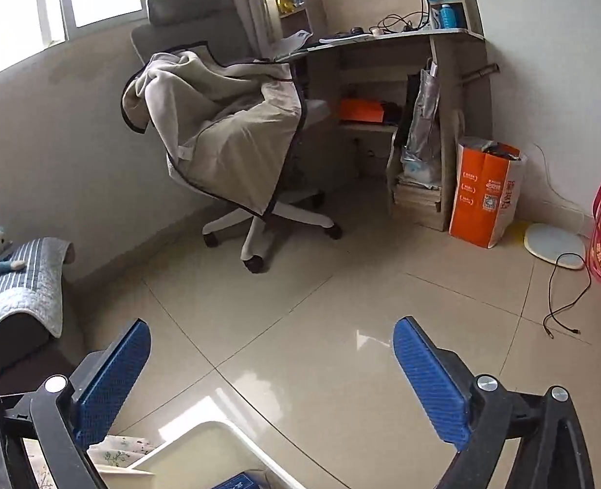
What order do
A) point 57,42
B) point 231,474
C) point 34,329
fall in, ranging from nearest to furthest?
point 231,474 → point 34,329 → point 57,42

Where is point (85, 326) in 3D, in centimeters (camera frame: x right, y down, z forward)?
(-81.2, 32.3, 90.5)

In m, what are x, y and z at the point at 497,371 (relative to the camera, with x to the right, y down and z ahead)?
(0.465, 0.293, 0.544)

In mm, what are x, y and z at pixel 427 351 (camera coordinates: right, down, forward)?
(41, 34, 85)

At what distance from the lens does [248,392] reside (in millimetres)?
646

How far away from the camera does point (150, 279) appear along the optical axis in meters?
1.114

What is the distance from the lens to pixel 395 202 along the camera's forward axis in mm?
1154

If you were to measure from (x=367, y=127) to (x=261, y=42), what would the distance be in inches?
24.06

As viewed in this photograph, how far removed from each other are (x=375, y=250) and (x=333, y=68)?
873 mm

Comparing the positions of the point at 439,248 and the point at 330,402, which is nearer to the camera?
the point at 330,402

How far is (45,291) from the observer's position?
1.881 feet

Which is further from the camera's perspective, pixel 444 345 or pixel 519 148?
pixel 519 148

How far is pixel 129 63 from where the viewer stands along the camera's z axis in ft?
3.079

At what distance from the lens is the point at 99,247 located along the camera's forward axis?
1080mm

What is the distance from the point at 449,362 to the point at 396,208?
115.2 centimetres

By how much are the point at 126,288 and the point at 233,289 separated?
1.658 feet

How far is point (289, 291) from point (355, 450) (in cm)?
54.1

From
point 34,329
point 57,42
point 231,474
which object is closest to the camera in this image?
point 231,474

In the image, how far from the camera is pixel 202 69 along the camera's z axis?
2.551 ft

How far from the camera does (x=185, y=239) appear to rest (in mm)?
1353

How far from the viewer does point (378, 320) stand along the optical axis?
2.537 ft

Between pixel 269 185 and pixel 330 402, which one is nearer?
pixel 330 402

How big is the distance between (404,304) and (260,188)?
1.694ft
